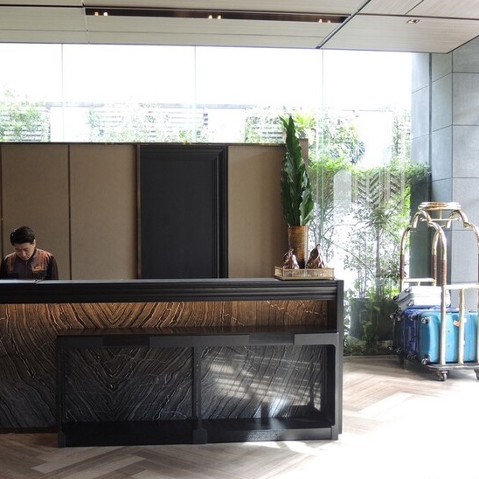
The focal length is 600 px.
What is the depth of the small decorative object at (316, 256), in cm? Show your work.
Edges: (317, 244), (317, 268)
Physical size ≈ 17.8 cm
Size in the image = 268 − 244 = 24 px
Depth = focal length × physical size ÷ size in the image = 600 × 17.8 ÷ 24 = 445.0 cm
